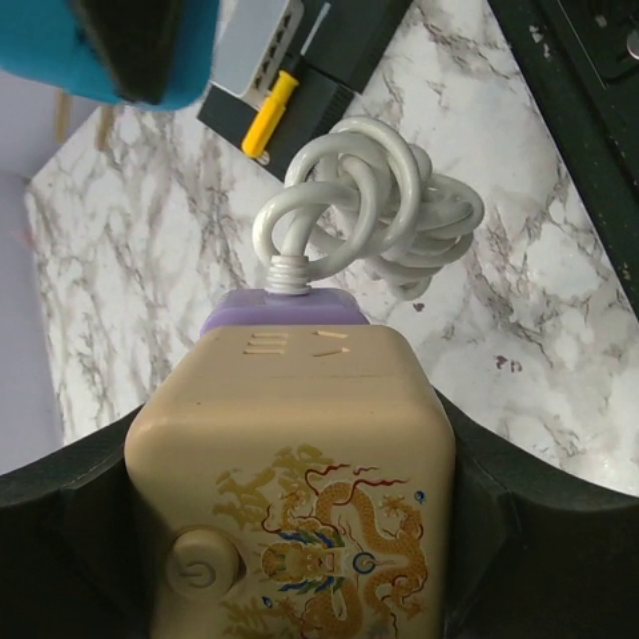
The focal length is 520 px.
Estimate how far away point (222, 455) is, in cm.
8.5
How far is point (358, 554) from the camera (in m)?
0.03
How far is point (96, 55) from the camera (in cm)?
13.5
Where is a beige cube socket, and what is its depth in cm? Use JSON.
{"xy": [290, 455], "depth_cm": 8.5}
